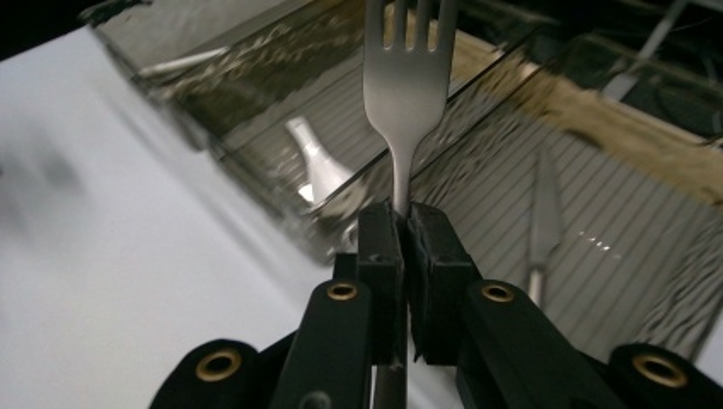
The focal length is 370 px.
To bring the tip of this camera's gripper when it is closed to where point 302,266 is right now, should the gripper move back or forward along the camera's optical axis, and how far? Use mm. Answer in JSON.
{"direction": "forward", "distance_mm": 158}

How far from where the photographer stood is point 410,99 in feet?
0.280

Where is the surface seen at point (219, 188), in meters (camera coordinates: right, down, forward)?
(-0.121, -0.014, 0.316)

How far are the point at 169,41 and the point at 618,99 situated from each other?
448 mm

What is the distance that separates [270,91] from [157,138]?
0.117 meters

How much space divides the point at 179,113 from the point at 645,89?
35.7 cm

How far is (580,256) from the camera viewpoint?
0.264m

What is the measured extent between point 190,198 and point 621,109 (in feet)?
1.193

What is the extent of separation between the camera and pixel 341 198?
221 millimetres

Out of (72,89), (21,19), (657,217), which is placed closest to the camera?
(657,217)

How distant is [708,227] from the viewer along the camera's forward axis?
264mm

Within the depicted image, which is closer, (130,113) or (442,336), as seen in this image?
(442,336)

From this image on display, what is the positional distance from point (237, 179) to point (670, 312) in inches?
11.70

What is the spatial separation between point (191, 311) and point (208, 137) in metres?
0.122

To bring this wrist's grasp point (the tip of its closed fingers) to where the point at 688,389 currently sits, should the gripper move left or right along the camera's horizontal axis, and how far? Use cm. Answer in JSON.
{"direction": "right", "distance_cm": 3.6}

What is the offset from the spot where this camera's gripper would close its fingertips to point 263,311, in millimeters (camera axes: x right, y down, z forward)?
(-76, 66, 141)

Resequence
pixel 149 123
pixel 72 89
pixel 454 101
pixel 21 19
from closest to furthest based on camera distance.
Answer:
pixel 454 101, pixel 149 123, pixel 72 89, pixel 21 19

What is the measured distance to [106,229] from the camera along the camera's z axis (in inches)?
11.77

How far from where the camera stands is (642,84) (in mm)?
282

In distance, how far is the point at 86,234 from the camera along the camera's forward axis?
297 mm

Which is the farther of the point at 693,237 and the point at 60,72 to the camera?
the point at 60,72

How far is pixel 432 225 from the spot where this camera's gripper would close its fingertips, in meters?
0.030

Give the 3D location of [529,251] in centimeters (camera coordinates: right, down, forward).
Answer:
(12.1, 3.4, 26.6)

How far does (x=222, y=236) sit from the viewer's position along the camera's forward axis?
0.289 metres

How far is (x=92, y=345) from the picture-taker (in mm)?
247

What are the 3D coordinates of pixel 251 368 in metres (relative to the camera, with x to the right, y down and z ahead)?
(-0.016, 0.024, 0.053)

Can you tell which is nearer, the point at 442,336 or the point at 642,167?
the point at 442,336
